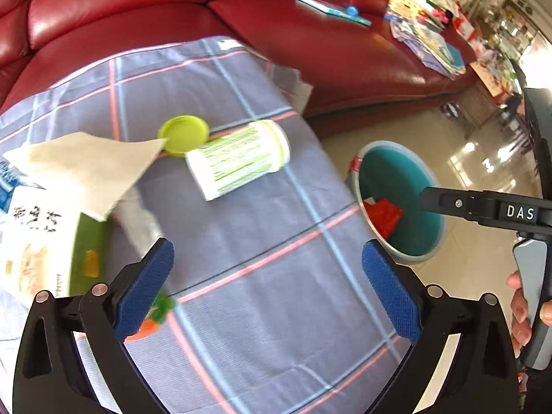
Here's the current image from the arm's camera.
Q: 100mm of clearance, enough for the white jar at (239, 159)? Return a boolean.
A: true
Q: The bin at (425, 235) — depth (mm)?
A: roughly 377mm
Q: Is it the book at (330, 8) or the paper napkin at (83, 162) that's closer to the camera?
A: the paper napkin
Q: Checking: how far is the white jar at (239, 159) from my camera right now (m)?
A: roughly 0.203m
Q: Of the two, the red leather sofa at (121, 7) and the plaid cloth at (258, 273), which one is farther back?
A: the red leather sofa
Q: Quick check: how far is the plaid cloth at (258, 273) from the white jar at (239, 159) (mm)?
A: roughly 105mm
